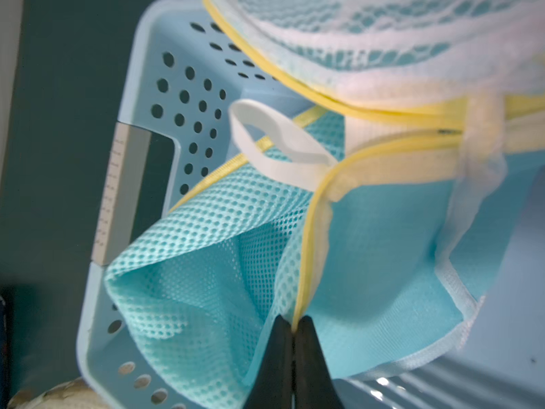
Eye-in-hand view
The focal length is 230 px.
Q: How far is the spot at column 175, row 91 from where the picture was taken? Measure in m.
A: 0.137
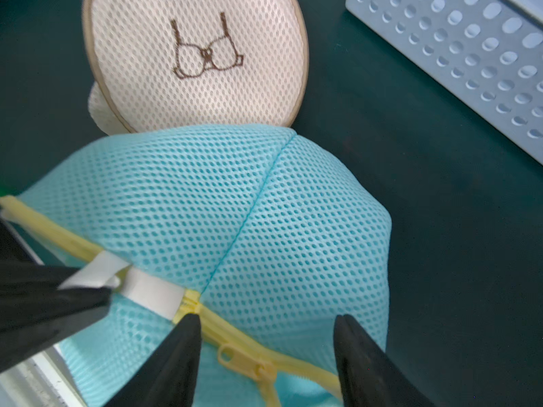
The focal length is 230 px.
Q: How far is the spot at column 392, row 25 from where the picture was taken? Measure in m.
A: 0.211
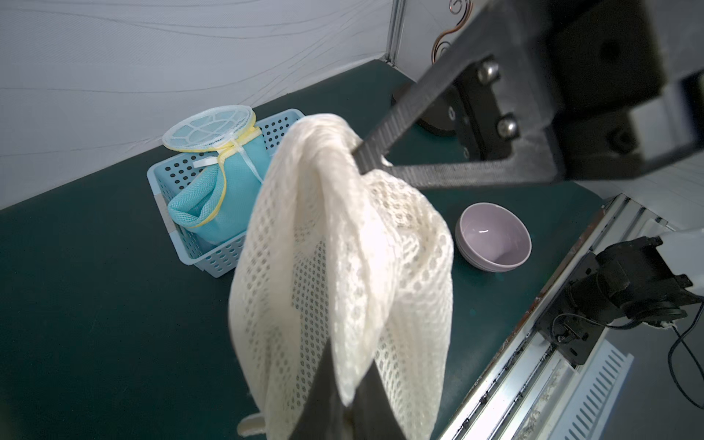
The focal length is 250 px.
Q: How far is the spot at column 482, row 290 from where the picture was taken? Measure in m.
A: 0.417
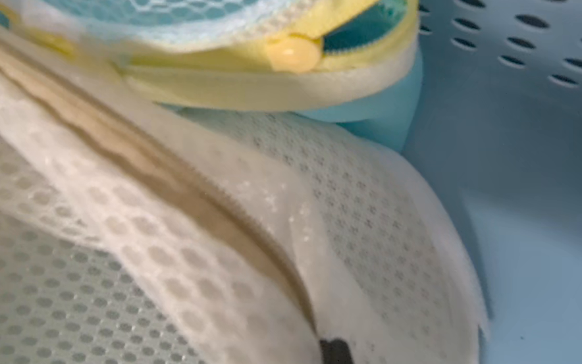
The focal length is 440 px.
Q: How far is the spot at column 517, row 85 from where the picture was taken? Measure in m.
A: 0.148
